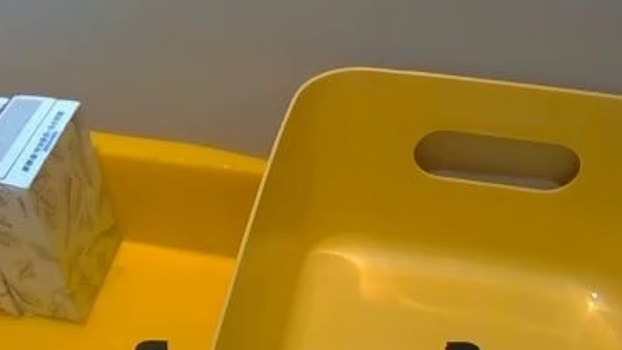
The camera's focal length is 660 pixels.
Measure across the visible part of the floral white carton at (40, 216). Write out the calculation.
Physical span ≈ 11.1 cm
Opposite edges: (6, 106), (72, 319)
Span in the image = sqrt((72 - 6)^2 + (319 - 106)^2) = 223 px
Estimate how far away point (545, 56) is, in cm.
29.3
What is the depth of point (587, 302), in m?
0.36
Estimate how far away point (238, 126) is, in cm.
36.0
